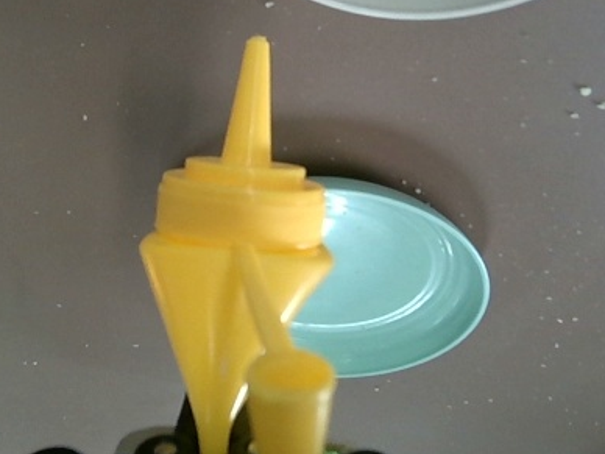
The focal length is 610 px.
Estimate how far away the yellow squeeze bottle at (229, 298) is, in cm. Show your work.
True span ≈ 3.8 cm
Endpoints: (161, 312), (320, 280)
Span in the image = sqrt((320 - 161)^2 + (312 - 280)^2) = 162 px
Distance from the camera = focal length * true span / span in the image = 610 * 3.8 / 162 = 14.3 cm
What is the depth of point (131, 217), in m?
0.36
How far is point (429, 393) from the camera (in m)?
0.49
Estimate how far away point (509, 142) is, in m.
0.29
